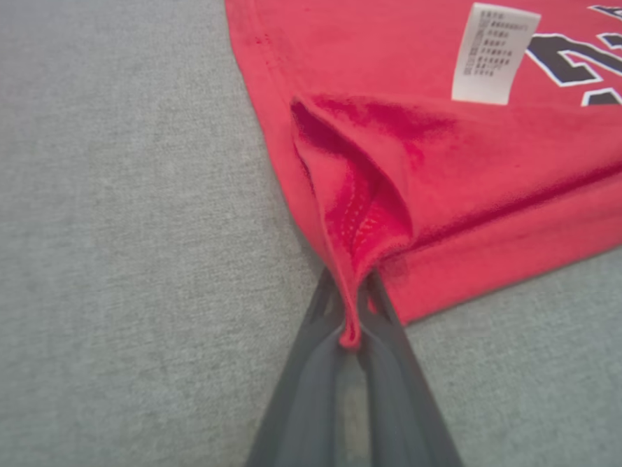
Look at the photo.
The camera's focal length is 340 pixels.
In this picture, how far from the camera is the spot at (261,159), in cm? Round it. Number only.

13

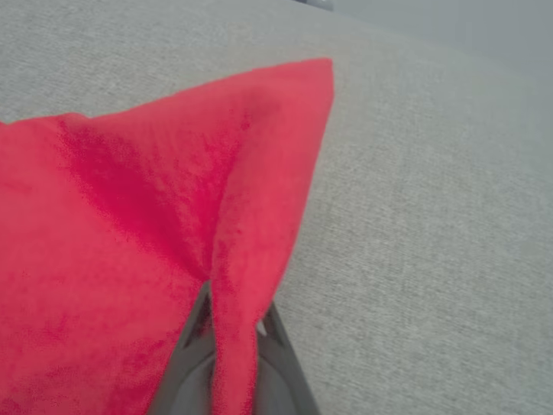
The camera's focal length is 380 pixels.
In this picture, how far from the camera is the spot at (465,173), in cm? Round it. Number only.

21

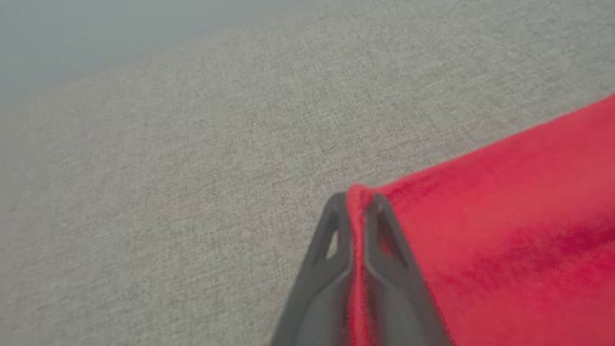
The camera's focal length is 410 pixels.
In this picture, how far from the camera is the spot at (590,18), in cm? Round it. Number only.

17

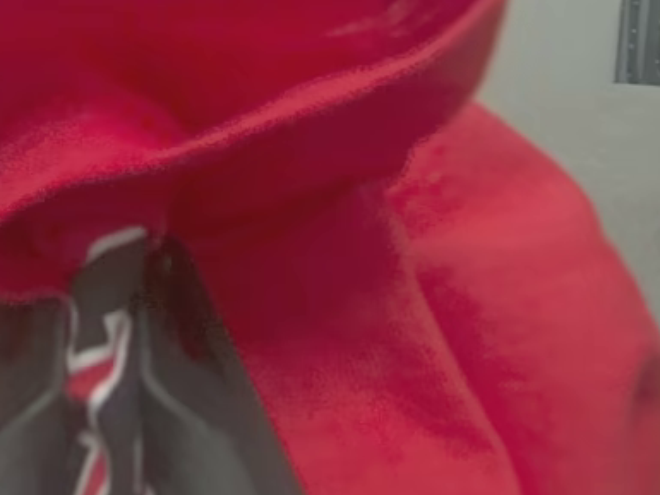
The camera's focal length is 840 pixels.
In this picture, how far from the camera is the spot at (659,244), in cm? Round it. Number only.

42

